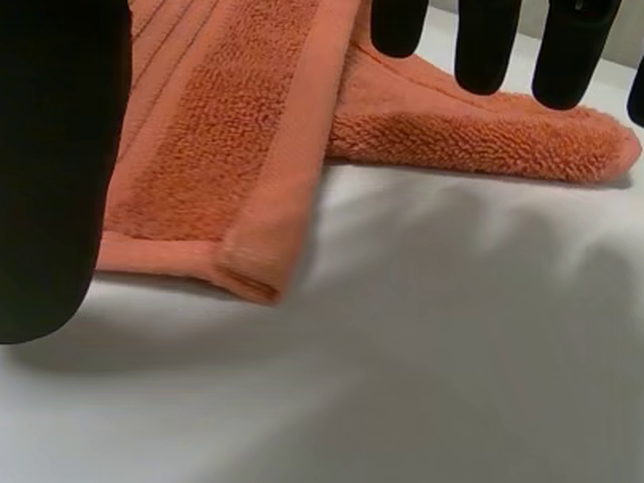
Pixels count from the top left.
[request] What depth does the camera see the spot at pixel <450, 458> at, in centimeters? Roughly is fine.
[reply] Approx. 10 cm.
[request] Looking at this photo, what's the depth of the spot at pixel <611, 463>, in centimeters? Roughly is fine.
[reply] Approx. 10 cm.
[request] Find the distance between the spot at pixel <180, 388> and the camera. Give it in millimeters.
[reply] Approx. 111 mm.
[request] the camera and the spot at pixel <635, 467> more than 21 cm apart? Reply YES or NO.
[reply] NO.
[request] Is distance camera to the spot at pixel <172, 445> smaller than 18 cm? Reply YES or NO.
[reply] YES.
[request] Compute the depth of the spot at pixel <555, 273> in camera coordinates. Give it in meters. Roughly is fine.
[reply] Approx. 0.16 m.
